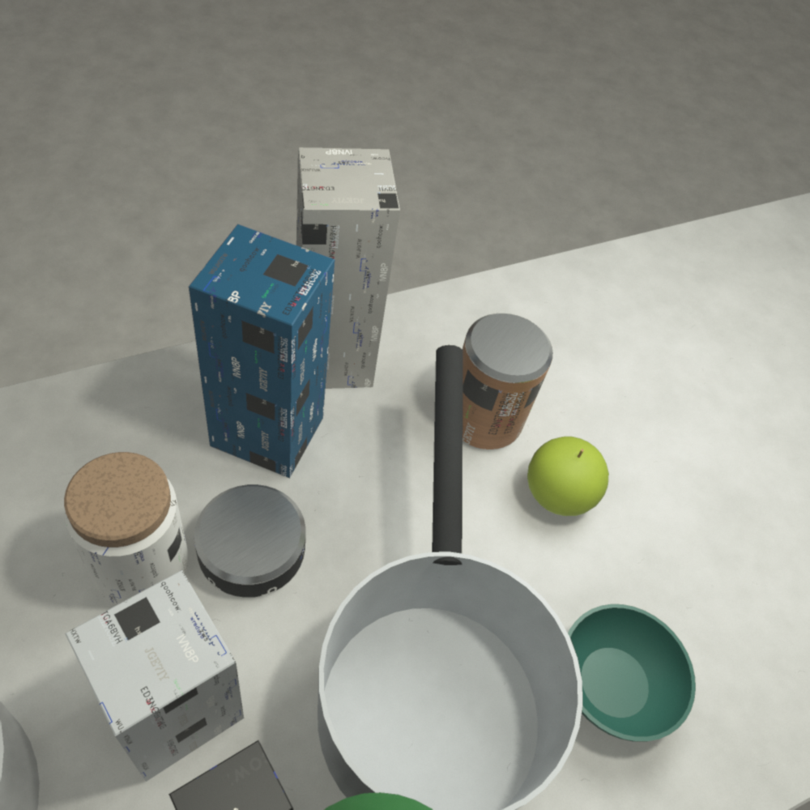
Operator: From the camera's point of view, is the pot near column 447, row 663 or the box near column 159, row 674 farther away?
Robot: The pot.
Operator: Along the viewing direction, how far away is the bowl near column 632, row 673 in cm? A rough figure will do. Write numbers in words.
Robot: Sixty-two centimetres.
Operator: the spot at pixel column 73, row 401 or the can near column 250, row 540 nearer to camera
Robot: The can near column 250, row 540.
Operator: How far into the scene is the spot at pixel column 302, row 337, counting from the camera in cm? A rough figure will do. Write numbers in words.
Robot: Fifty-six centimetres.
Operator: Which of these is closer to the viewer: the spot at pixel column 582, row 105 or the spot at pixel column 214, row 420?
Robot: The spot at pixel column 214, row 420.
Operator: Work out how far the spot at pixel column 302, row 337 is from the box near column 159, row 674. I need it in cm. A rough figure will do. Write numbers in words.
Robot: Twenty-four centimetres.
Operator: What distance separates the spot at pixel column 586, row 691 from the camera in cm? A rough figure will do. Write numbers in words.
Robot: Sixty-one centimetres.
